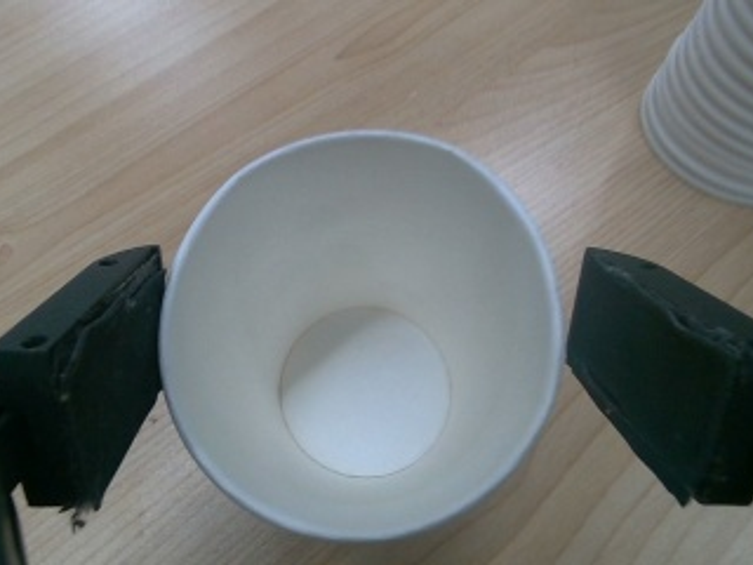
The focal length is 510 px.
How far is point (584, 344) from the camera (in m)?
0.09
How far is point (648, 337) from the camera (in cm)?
7.8
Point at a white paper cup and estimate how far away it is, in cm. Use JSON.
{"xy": [361, 347], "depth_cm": 16.0}
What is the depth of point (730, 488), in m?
0.07
